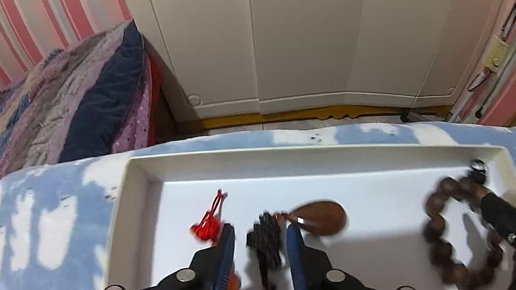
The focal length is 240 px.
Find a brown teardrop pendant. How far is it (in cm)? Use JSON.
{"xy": [320, 221], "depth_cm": 14.4}
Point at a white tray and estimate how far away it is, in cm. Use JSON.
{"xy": [143, 192], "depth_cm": 15.5}
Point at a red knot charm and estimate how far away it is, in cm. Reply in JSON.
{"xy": [207, 225], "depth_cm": 14.2}
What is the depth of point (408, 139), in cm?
18.4
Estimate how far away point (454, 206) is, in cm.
14.9
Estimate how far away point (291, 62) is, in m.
0.861
